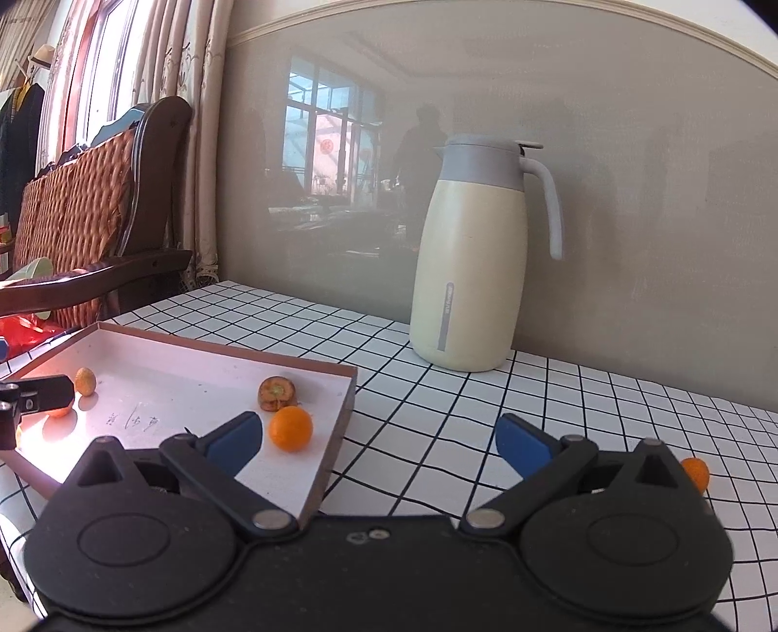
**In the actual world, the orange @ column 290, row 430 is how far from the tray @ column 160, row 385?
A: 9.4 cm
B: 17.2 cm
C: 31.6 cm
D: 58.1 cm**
B: 17.2 cm

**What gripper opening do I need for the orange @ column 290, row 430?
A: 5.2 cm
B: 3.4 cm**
B: 3.4 cm

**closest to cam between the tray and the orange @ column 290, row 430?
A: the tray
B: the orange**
B: the orange

